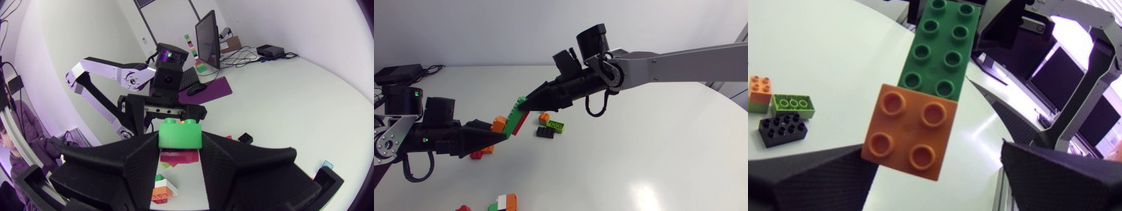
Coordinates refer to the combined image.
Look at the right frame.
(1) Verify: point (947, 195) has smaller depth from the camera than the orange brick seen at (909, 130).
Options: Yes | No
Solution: No
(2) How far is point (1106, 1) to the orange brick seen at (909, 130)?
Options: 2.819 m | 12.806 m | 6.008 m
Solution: 2.819 m
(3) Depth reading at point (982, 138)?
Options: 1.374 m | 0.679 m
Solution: 0.679 m
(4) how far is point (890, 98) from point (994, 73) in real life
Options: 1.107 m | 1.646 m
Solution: 1.646 m
